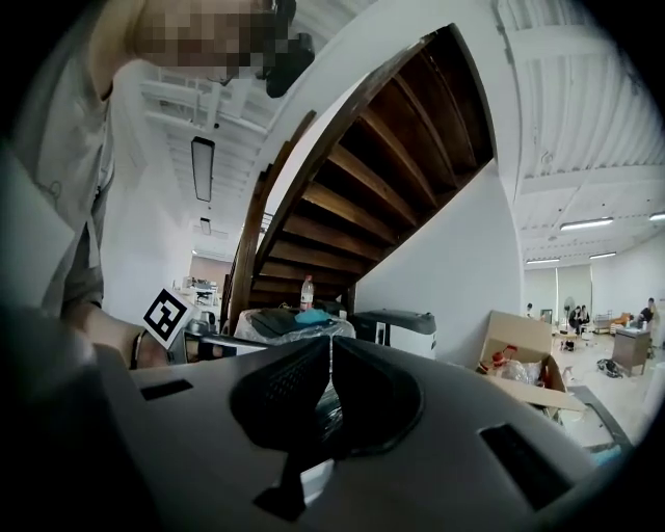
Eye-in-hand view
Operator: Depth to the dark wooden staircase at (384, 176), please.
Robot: 104.4 cm
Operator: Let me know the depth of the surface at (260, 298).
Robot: 165.8 cm
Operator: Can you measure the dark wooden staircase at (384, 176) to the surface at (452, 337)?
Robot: 146.1 cm
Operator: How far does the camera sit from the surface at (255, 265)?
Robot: 133.3 cm
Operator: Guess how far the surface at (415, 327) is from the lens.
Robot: 96.6 cm
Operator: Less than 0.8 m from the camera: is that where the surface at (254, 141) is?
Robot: Nope
